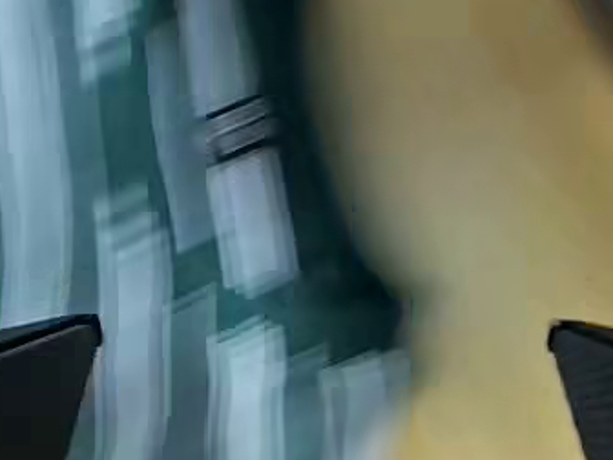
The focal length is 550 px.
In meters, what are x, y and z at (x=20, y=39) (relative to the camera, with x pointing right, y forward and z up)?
(-0.103, 0.205, 0.068)

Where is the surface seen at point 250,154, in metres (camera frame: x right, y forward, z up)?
(-0.018, 0.176, 0.024)

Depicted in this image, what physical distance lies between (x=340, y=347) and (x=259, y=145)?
0.229ft

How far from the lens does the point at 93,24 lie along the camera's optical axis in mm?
192

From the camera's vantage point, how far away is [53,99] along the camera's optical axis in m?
0.194

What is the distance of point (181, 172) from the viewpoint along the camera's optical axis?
175mm

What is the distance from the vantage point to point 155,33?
0.187 meters

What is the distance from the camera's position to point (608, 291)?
16.5cm

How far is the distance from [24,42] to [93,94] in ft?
0.134

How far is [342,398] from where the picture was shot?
16.0 centimetres

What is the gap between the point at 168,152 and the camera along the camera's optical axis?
17.9cm

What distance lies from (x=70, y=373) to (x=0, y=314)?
0.096m

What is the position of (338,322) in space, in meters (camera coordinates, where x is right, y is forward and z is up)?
(0.009, 0.153, -0.026)

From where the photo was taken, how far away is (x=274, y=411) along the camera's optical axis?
0.524 ft

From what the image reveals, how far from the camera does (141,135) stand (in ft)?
0.599
